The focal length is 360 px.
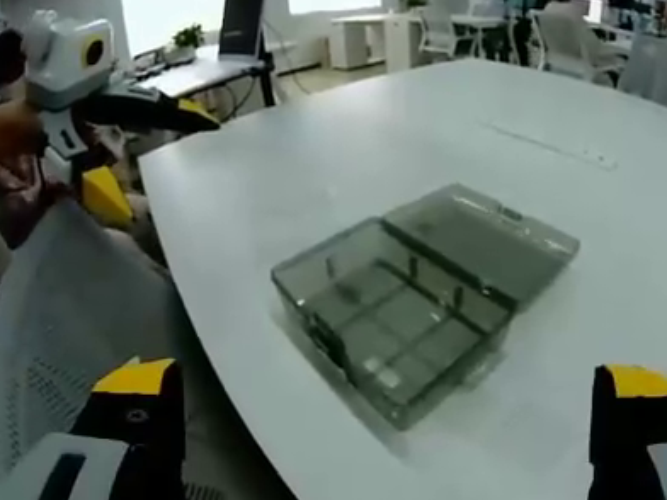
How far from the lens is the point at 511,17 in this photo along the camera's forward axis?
9.995 ft

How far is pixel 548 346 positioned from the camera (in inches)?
9.32

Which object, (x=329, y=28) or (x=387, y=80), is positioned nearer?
(x=387, y=80)

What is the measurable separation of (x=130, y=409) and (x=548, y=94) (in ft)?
3.215

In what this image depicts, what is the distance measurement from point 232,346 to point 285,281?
7.4cm

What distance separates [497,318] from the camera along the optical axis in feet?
0.795

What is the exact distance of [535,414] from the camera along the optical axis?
7.82 inches

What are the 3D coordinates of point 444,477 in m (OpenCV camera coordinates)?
(0.062, 0.143, 0.183)

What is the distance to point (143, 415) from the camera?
77 millimetres

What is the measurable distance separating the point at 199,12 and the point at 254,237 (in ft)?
15.704

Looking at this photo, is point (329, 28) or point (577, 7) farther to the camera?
point (329, 28)

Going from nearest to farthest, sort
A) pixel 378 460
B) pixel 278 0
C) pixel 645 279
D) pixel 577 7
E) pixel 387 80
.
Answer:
pixel 378 460, pixel 645 279, pixel 387 80, pixel 577 7, pixel 278 0

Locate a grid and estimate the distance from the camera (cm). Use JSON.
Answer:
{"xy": [392, 308], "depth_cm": 30.0}

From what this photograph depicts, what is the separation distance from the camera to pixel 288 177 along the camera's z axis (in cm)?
52.2

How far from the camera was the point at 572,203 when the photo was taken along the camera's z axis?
14.49 inches

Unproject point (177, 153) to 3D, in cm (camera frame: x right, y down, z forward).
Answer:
(-33.7, -19.2, 69.7)

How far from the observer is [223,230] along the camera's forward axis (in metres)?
0.437

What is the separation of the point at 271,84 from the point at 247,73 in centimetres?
25.0
